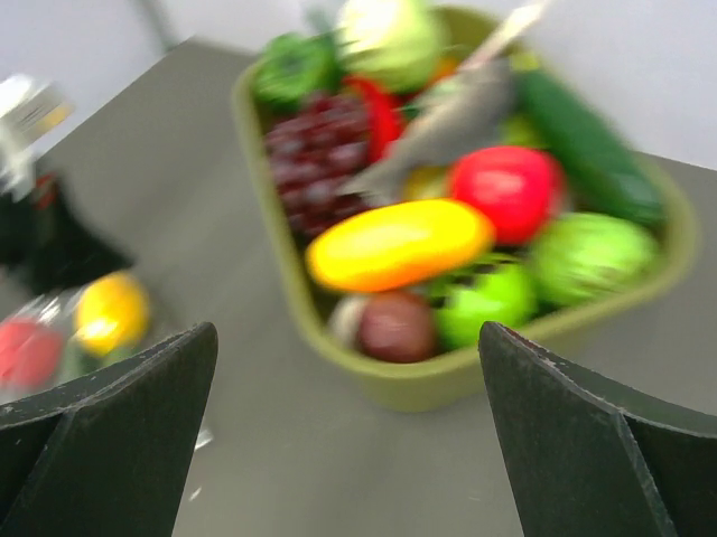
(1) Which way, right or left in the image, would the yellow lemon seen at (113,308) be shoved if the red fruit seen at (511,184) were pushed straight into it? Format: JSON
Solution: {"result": "left"}
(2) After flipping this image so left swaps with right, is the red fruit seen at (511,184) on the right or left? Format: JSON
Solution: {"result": "left"}
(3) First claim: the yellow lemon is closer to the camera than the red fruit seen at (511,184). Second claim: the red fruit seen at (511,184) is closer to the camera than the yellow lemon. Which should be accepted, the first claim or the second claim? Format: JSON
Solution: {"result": "the second claim"}
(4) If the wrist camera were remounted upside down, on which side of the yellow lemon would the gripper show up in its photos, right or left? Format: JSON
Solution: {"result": "left"}
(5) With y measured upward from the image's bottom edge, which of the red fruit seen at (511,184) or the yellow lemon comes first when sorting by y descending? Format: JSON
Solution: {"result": "the red fruit"}
